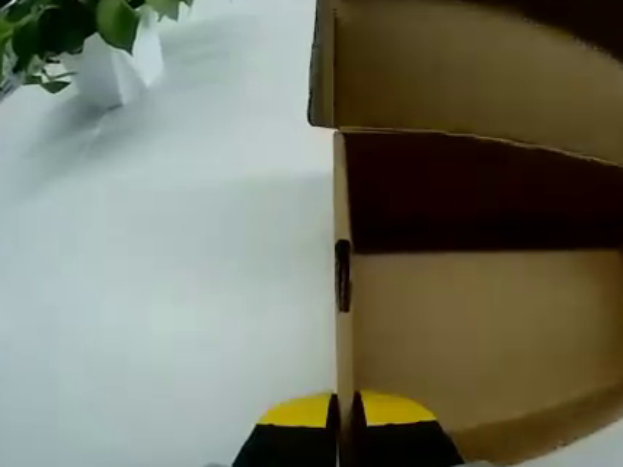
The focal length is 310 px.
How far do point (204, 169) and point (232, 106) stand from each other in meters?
0.094

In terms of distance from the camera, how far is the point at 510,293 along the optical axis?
17.9 centimetres

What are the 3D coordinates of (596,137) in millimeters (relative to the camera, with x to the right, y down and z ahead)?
(178, -68, 125)

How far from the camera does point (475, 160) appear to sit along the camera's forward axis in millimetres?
149

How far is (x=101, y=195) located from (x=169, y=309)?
0.169 meters

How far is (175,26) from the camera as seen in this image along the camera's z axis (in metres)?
0.521

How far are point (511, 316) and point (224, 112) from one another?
1.081 ft

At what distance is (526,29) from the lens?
0.340 feet

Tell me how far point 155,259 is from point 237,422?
0.458 feet

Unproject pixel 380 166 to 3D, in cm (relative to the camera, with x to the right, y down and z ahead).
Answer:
(3.7, -3.7, 16.1)

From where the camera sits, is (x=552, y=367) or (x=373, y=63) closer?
(x=373, y=63)

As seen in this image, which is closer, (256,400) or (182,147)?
(256,400)

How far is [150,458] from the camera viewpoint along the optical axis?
14.8 cm

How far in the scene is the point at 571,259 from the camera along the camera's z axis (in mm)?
186

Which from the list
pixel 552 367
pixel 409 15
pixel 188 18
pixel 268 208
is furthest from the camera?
pixel 188 18

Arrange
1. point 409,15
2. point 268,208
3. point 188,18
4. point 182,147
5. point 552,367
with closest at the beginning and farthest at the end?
1. point 409,15
2. point 552,367
3. point 268,208
4. point 182,147
5. point 188,18

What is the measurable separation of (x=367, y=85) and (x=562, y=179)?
14.3 centimetres

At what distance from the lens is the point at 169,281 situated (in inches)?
8.43

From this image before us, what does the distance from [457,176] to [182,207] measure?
8.41 inches

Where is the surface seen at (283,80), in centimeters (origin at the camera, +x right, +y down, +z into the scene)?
(-3.8, -18.2, 33.4)

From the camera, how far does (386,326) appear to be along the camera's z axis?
0.178m

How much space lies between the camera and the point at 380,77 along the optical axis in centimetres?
13.0

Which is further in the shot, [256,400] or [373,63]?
[256,400]
